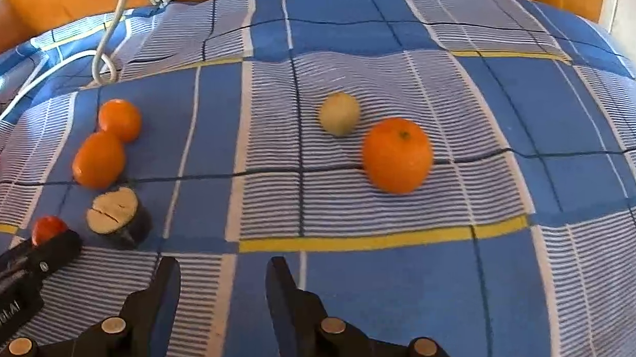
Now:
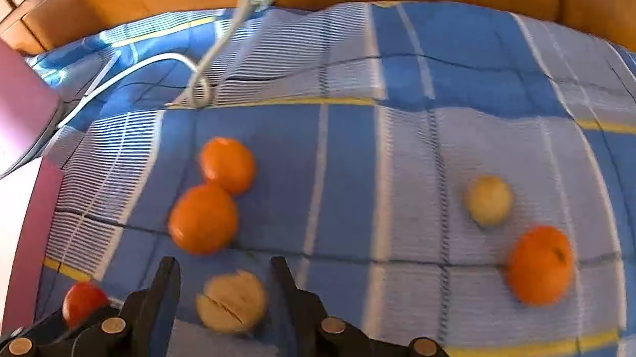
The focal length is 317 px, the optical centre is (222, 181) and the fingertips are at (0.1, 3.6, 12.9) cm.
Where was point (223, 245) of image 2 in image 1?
[113, 179]
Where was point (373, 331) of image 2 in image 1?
[234, 228]
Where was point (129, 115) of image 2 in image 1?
[50, 100]
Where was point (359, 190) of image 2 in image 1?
[226, 124]
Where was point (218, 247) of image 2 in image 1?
[109, 181]
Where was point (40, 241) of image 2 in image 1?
out of view
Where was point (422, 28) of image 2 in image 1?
[292, 0]
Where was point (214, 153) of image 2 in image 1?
[107, 110]
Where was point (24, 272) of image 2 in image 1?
out of view
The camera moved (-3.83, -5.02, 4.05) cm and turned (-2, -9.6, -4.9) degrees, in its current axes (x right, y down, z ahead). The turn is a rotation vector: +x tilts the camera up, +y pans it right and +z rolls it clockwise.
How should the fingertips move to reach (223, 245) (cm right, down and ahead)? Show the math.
Match in image 1: (113, 179)
Lens distortion: small
Without the rotation = (113, 179) rotated by (2, 9.6, 4.9) degrees = (171, 162)
Disparity in y = 162 - 245 = -83 px
Pixels from centre = 162 - 181 = -19 px
Depth = (focal length · move down - pixels from centre · move ahead) / disparity = (317 · (-5.02) - (-19) · 4.05) / (-83) = (-1591.34 - (-76.95)) / (-83) = -1514.39 / (-83) = 18.2 cm
Right of the camera = (x - centre x) · depth / focal length = (223 - 222) · 18.2 / 317 = 0.1 cm
Down from the camera = (y - centre y) · depth / focal length = (245 - 181) · 18.2 / 317 = 3.7 cm
Offset = (right, down, depth) - fingertips = (0.1, 3.7, 18.2) - (0.1, 3.6, 12.9) = (0.0, 0.1, 5.3) cm
Between the fingers? no
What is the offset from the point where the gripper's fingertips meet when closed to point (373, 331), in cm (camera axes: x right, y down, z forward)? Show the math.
Match in image 1: (234, 228)
Lens distortion: too large to triangulate
Depth by eye ≈ 12.6 cm
Right of the camera ≈ 7.2 cm
Down from the camera ≈ 7.2 cm
Offset = (right, down, depth) - fingertips = (7.2, 7.2, 12.6) - (0.1, 3.6, 12.9) = (7.1, 3.6, -0.3) cm
Between the fingers? no
